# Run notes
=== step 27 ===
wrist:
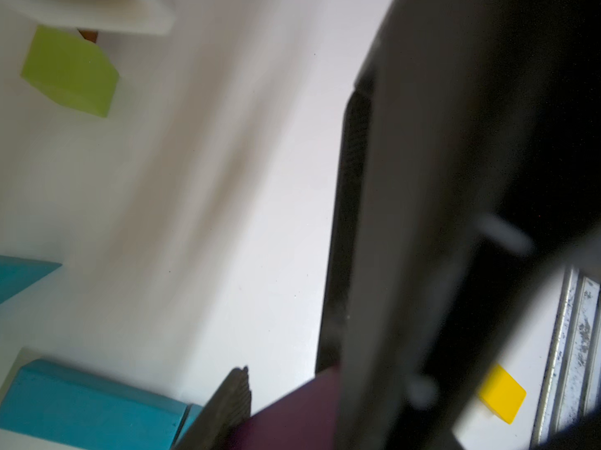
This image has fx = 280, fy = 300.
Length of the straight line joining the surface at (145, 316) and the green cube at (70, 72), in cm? 13.9
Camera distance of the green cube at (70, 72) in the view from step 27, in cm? 16.4
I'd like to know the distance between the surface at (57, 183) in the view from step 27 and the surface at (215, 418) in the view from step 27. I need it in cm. 18.8
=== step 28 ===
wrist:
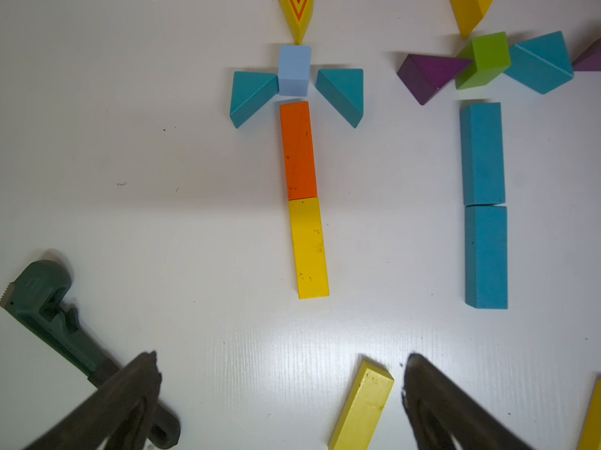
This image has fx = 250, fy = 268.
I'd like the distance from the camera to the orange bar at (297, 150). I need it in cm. 24.7
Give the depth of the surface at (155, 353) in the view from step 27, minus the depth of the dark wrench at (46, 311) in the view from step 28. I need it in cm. -4.7
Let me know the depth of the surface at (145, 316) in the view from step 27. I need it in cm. 18.6
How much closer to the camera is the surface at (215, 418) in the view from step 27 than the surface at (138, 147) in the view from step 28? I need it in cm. 19.2
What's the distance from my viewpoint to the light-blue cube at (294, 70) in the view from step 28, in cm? 23.3
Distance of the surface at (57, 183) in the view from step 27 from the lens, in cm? 18.4
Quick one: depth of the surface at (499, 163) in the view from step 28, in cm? 25.2
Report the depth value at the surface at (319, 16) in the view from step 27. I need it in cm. 22.2
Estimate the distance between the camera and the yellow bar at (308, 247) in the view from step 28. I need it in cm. 24.4
